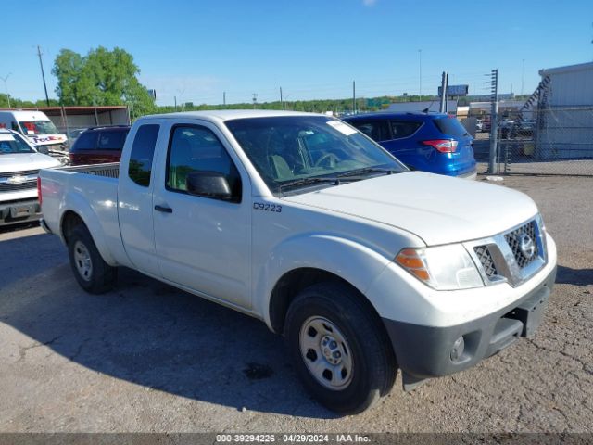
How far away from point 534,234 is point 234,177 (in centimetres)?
208

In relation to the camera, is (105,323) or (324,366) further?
(105,323)

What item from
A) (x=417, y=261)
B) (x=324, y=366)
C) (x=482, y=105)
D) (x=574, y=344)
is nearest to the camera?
(x=417, y=261)

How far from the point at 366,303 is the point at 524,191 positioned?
9.69 meters

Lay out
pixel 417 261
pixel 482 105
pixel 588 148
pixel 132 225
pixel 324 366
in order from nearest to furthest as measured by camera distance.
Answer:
pixel 417 261
pixel 324 366
pixel 132 225
pixel 588 148
pixel 482 105

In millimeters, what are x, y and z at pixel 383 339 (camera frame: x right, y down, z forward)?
(494, 669, 2840)

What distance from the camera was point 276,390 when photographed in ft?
11.4

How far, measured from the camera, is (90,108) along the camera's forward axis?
141ft

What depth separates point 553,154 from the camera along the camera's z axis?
17.6m

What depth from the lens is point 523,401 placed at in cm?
319

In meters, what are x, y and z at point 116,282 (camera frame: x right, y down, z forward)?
(-2.04, 0.68, 5.64)

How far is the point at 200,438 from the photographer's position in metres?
3.00

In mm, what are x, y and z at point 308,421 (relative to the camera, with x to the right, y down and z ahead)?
(72, 1240, 3105)

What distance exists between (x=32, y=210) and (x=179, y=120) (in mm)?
6114

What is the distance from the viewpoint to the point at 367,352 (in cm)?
284

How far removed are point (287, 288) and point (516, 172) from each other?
12658mm

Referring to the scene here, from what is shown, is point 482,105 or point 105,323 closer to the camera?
point 105,323

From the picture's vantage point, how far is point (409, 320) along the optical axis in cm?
262

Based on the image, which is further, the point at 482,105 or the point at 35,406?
the point at 482,105

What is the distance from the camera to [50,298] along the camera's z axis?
552cm

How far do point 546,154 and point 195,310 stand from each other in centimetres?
1650

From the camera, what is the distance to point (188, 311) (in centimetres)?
493

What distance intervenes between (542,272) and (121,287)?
443 centimetres
